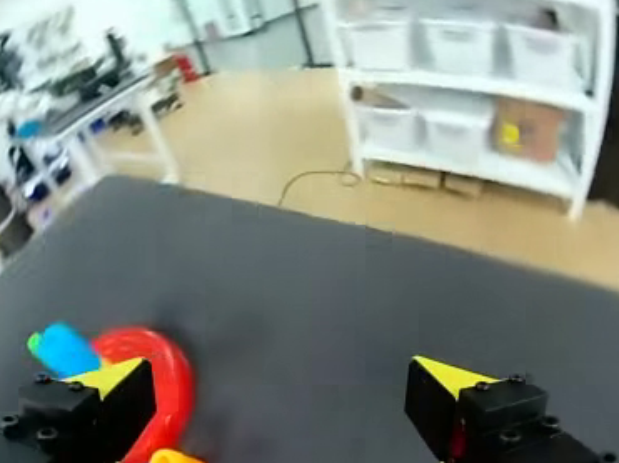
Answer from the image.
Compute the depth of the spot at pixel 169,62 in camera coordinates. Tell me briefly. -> Along the camera's viewing axis, the spot at pixel 169,62 is 377.4 centimeters out.
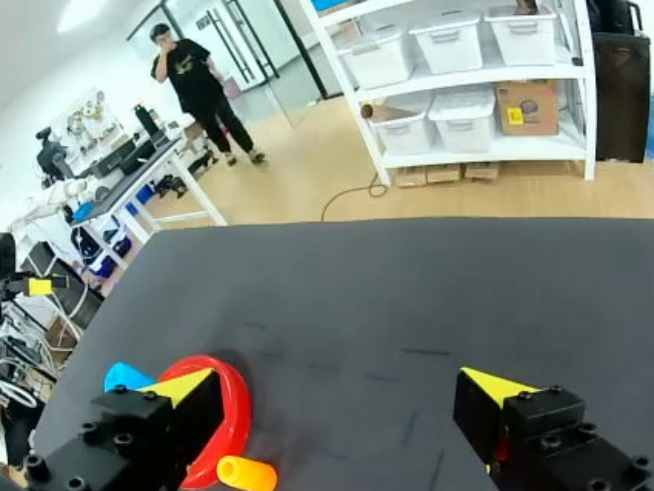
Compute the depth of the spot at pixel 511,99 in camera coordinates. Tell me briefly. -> Along the camera's viewing axis, the spot at pixel 511,99 is 117.4 centimeters out.
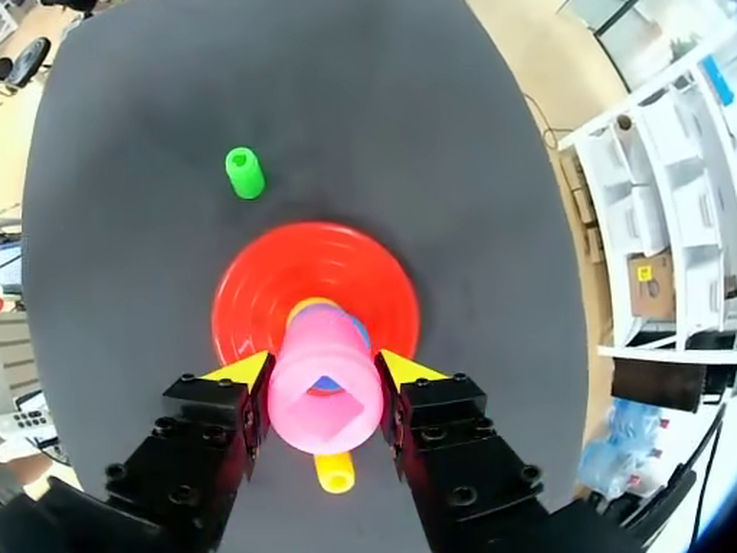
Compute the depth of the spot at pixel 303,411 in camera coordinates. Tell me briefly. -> Along the camera's viewing axis, the spot at pixel 303,411 is 7.7 centimeters out.
